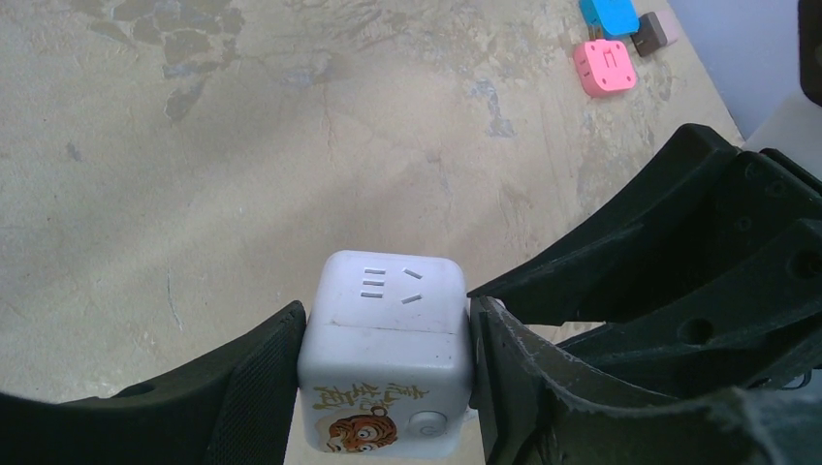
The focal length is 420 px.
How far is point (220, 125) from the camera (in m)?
0.264
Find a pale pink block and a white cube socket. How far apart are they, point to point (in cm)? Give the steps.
Pale pink block: at (603, 63), depth ≈ 41.8 cm
White cube socket: at (384, 365), depth ≈ 12.7 cm
Offset in the image plane ≈ 29.2 cm
Depth offset = 41.8 - 12.7 = 29.1 cm
Straight-line distance = sqrt(offset in the image plane^2 + depth offset^2) = sqrt(29.2^2 + 29.1^2) = 41.2 cm
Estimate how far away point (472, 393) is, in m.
0.136
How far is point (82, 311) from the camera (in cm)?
21.8
